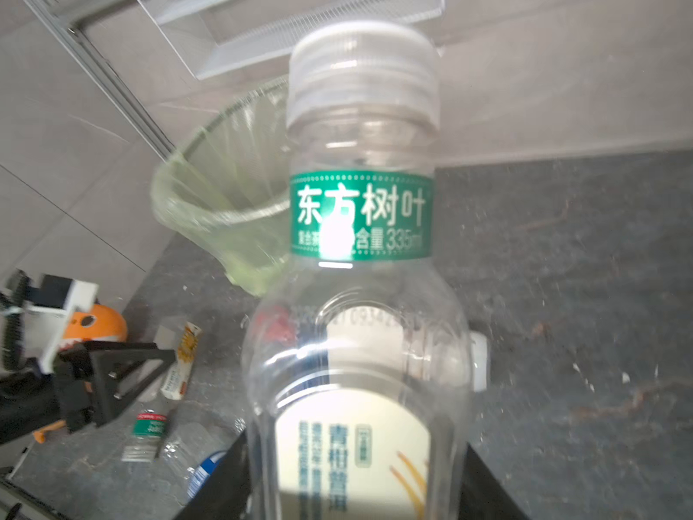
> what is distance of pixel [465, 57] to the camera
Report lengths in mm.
486 millimetres
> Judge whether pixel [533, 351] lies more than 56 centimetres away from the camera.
No
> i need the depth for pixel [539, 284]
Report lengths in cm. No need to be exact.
43 centimetres
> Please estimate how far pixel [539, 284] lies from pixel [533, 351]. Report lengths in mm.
99 millimetres
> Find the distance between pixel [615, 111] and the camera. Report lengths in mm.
487 millimetres
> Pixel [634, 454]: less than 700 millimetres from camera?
Yes
